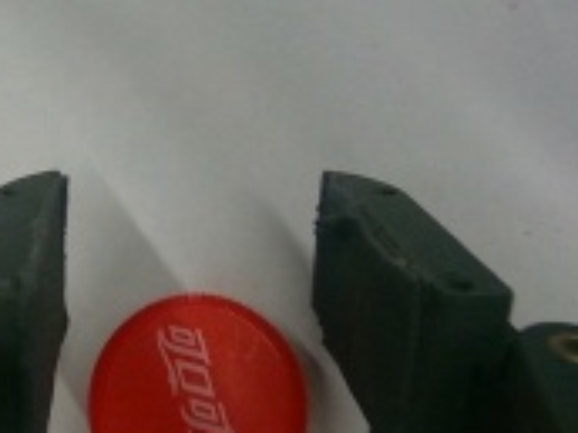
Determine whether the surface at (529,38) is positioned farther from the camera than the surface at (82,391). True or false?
True.

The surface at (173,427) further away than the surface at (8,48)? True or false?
False.

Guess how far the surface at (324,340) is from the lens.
103 mm.

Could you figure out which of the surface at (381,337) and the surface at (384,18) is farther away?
The surface at (384,18).

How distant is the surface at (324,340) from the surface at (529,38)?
65 mm.

